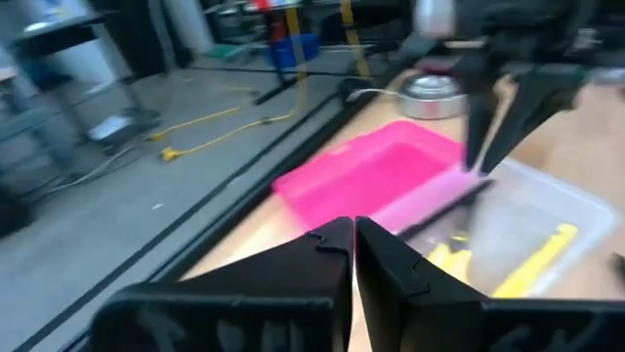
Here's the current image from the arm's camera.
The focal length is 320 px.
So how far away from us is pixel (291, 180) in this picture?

16.1 in, roughly.

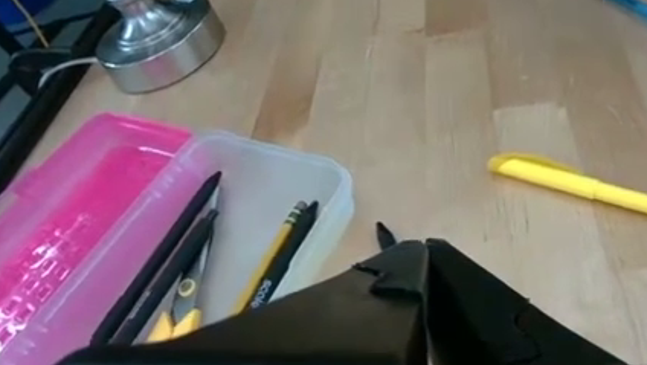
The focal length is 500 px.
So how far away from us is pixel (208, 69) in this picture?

19.4 in, roughly.

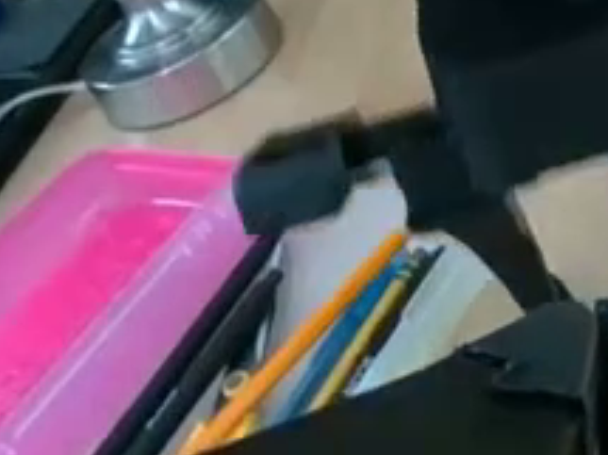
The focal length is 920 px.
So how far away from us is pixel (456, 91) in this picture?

7.7 in, roughly.

